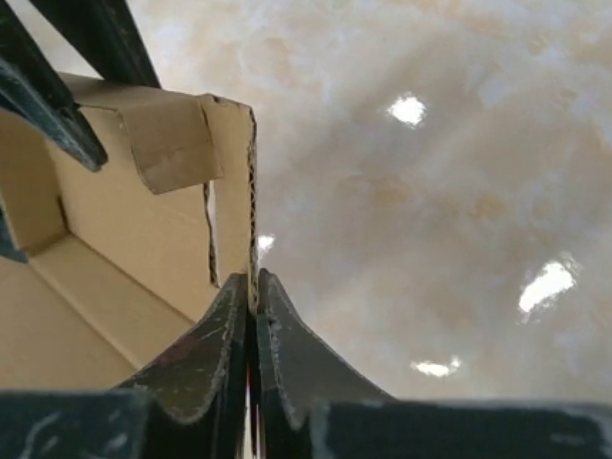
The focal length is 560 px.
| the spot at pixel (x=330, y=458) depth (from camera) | 3.3 centimetres. |
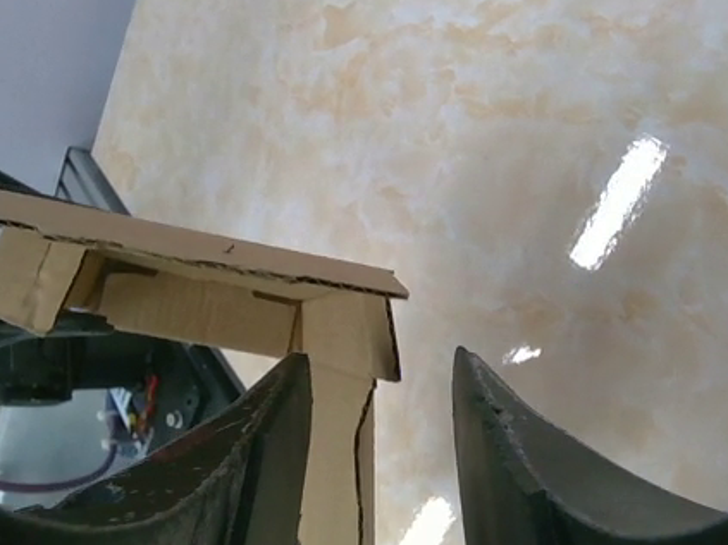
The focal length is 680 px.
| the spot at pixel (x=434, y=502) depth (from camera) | 33.9 centimetres. |
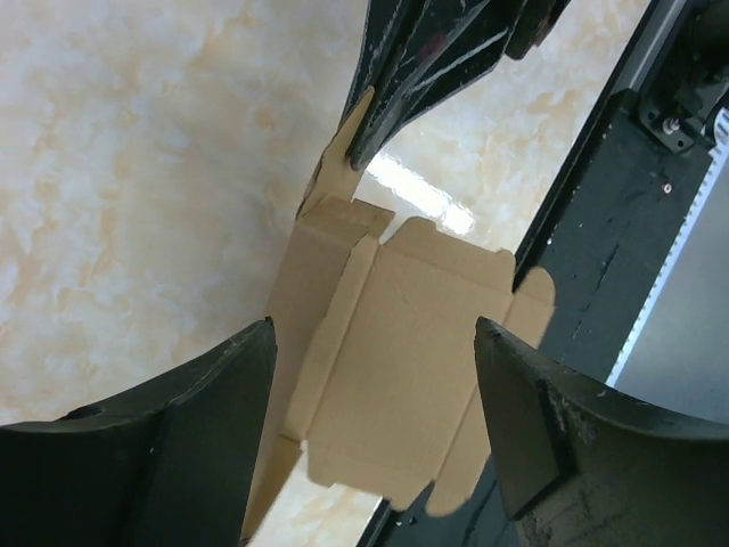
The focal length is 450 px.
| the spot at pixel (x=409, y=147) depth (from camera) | 31.6 centimetres. |
